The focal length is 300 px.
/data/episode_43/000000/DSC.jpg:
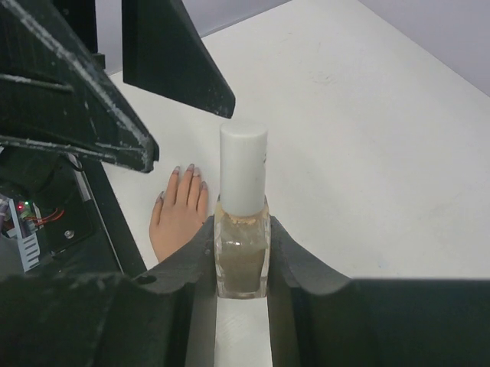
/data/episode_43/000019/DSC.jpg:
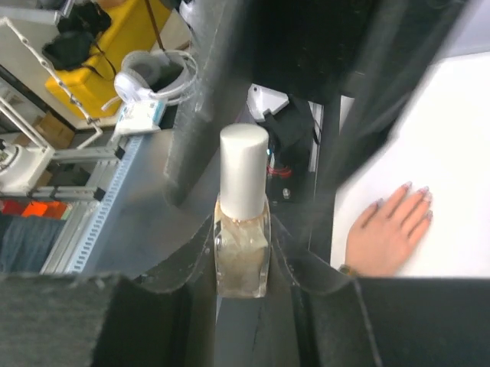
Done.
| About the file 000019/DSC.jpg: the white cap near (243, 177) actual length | 3.4 centimeters. |
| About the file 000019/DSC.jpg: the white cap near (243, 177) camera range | 9.9 centimeters. |
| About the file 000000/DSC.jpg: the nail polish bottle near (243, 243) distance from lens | 10.8 centimeters. |
